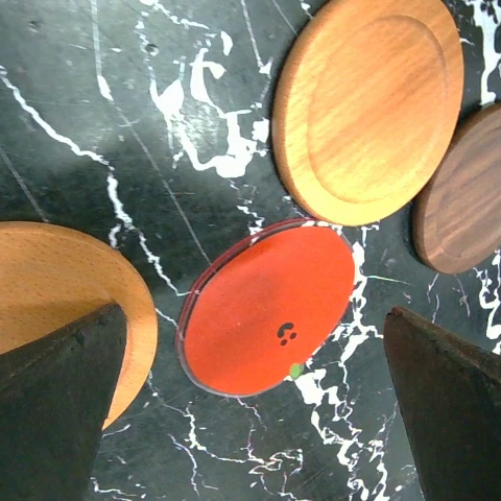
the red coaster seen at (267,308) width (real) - 9 cm
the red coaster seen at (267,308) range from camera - 19 cm
